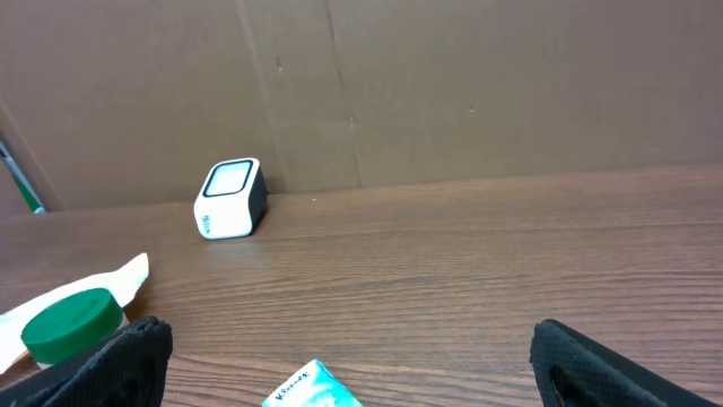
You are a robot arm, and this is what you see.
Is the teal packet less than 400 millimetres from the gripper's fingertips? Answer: yes
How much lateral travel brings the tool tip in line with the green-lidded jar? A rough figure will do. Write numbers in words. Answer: two hundred twenty-nine millimetres left
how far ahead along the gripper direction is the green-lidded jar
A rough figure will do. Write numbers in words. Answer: one hundred fifty-eight millimetres
